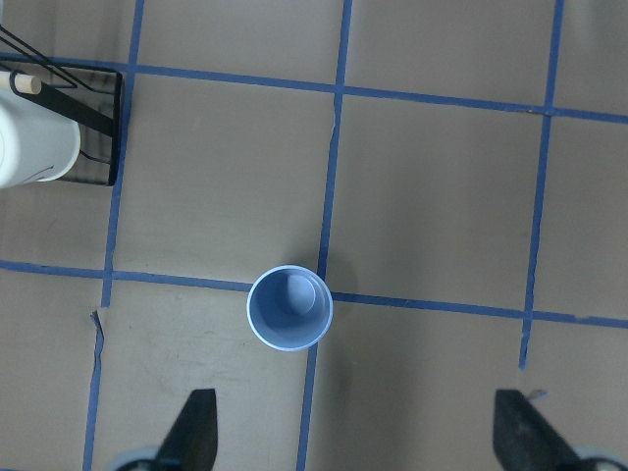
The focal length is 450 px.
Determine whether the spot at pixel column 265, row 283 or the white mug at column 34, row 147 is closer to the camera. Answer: white mug at column 34, row 147
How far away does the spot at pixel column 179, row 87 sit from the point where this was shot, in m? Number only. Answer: 0.522
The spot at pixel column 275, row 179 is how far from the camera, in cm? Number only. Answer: 52.2
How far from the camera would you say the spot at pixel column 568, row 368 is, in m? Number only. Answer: 0.523
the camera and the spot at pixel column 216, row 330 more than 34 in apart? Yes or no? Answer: No
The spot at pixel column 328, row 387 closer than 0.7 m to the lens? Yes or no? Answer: Yes
